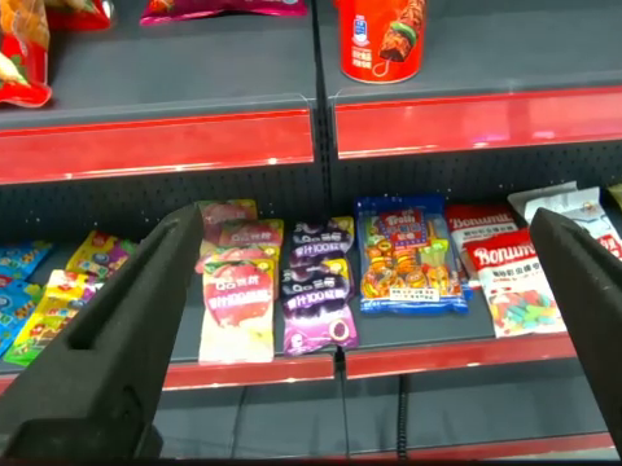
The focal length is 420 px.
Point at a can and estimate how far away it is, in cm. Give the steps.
Pixel: (382, 23)
Endpoints: (340, 42), (423, 42)
Size in pixels = 423 − 340 = 83 px
Physical size ≈ 6.2 cm
Distance = focal length × physical size / size in pixels = 420 × 6.2 / 83 = 31.4 cm
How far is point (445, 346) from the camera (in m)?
0.622
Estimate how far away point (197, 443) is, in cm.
91.2
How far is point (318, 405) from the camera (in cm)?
96.0
